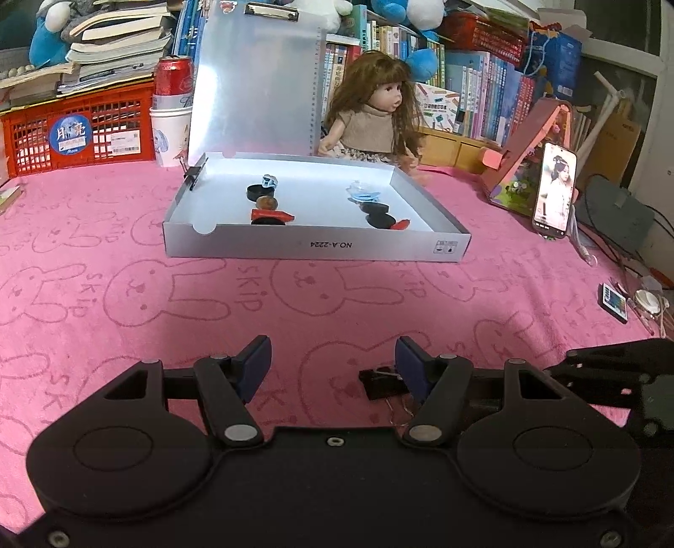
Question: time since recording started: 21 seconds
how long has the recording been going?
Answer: 21 seconds

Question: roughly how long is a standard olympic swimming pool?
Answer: an olympic swimming pool is 50 meters long.

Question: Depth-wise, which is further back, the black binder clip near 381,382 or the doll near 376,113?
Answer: doll

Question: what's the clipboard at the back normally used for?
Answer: holding papers for writing

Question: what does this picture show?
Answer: a black gripper faces a pink cloth-covered surface with a shallow white box of small items, with a doll, books and plush toys behind it.

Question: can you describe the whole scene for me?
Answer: a surface covered in a pink cloth with bunny outlines holds an open white box with a few small dark, red and blue things in it. behind it are a long-haired doll, rows of books, plush toys, a red basket and a can on a cup. a lit phone and some cables sit on the right, and a black gripper fills the bottom of the view.

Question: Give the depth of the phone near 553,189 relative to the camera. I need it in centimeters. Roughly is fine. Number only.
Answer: 44

